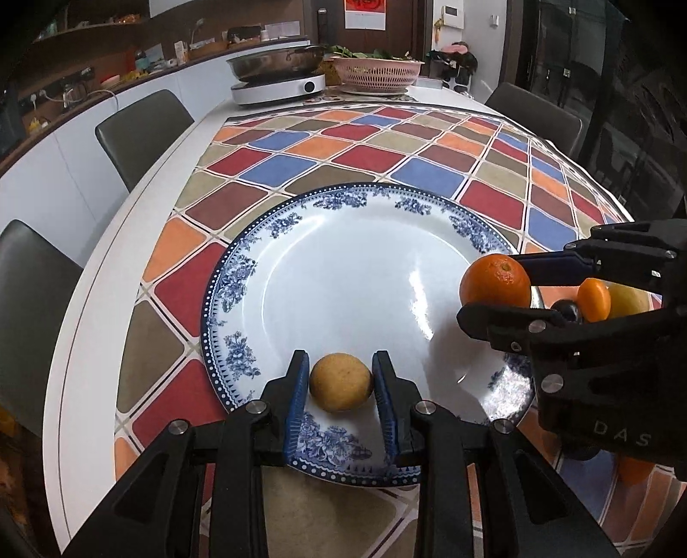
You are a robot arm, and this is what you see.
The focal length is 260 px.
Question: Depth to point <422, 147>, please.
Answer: 30.7 centimeters

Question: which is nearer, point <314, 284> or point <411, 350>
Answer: Point <411, 350>

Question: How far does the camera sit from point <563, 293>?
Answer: 15.9 centimeters

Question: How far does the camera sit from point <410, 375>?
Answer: 12.9 centimeters

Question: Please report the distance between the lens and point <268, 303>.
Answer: 15.6 centimeters

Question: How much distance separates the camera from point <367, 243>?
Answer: 18.6 centimeters

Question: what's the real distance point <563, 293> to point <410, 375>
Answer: 15.5 centimeters

